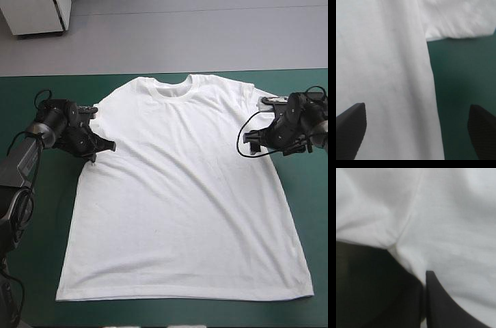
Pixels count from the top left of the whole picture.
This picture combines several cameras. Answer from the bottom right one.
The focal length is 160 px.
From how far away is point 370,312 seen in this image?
0.129 metres

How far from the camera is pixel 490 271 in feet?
0.399

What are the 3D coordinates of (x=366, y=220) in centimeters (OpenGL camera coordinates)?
(-3.2, 1.8, -11.0)

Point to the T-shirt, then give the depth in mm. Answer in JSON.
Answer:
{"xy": [468, 228], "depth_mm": 114}

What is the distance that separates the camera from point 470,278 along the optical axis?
0.401ft

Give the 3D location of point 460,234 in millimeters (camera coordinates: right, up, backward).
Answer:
(32, 10, -115)

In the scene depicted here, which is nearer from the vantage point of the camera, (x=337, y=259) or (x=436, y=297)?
(x=436, y=297)

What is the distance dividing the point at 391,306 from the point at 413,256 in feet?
0.149

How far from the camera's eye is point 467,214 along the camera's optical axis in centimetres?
11.1

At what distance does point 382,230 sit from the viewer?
0.111m

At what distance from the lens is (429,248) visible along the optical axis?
0.380ft

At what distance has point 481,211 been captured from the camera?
0.110 metres

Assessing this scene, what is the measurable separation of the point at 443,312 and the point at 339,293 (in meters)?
0.086

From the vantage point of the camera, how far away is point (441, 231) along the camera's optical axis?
11.4 centimetres

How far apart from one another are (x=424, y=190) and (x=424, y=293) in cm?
6.8

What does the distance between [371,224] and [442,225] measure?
48 millimetres
